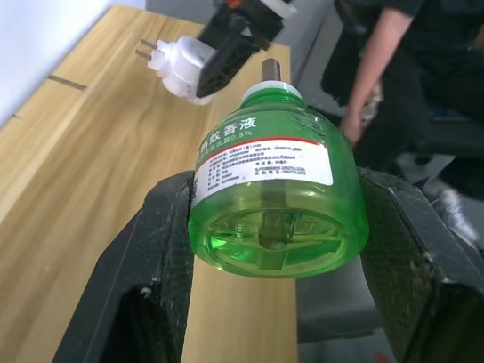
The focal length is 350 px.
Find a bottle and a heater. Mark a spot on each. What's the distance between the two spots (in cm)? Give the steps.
Bottle: at (270, 197), depth ~ 7.2 cm
Heater: at (181, 68), depth ~ 31.0 cm
Difference in the image plane ~ 10.2 cm
Depth difference = 31.0 - 7.2 = 23.8 cm
Straight-line distance = sqrt(difference in the image plane**2 + depth difference**2) = sqrt(10.2**2 + 23.8**2) = 25.9 cm
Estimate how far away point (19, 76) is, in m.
0.36
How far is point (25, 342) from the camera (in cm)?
21.4
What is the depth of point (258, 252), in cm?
8.7
